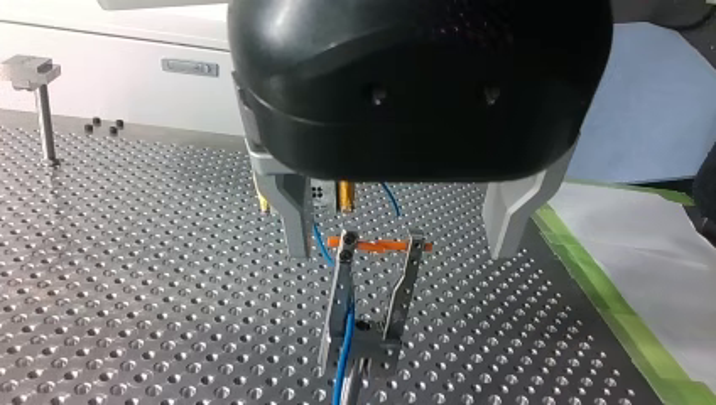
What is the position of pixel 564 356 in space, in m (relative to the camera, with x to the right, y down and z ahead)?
(0.157, 0.108, 0.403)

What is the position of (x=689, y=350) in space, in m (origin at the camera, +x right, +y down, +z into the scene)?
(0.280, 0.113, 0.441)

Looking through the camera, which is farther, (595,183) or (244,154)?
(595,183)

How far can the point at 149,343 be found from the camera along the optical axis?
0.34 meters

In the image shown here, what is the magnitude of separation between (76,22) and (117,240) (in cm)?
73.4

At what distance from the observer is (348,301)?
19.7cm

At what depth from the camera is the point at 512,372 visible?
1.236 feet

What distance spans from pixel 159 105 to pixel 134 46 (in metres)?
0.12

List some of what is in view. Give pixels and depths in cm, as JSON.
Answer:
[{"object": "clip", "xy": [343, 292], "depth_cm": 18.9}]

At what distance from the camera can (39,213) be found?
46.6 centimetres

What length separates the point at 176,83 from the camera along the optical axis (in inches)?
40.90

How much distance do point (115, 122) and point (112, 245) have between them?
1.046 feet

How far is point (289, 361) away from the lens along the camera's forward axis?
0.35 m

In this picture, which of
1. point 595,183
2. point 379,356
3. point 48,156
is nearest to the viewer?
point 379,356

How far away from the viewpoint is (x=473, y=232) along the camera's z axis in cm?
57.5

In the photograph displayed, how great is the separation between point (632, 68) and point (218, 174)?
70.4cm

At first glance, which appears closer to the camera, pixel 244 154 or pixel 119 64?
pixel 244 154

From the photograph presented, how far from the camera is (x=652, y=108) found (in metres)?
0.87
